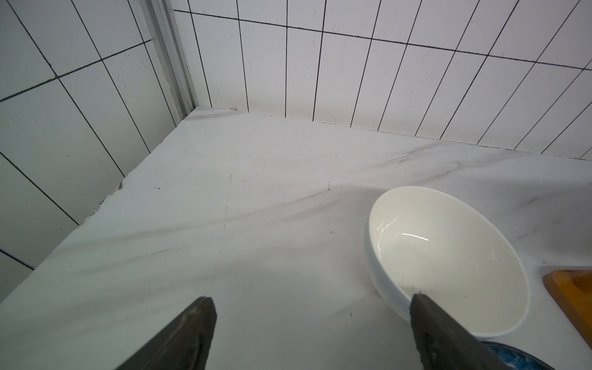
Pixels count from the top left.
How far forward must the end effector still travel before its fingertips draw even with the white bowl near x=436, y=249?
9.4 cm
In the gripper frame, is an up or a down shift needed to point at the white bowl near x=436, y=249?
down
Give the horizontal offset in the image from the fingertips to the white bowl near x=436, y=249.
13.0 cm to the right
